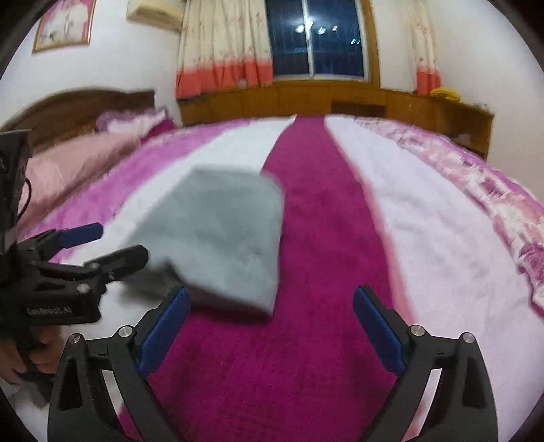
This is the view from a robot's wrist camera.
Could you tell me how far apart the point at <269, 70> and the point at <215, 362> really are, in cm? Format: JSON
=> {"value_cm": 259.5}
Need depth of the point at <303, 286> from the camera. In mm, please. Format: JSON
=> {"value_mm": 163}
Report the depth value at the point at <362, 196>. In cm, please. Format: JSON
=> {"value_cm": 26.9}
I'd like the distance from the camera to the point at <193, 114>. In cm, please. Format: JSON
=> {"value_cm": 198.6}
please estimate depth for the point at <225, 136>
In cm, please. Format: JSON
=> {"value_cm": 79.0}
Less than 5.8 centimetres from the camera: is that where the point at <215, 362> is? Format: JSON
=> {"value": false}
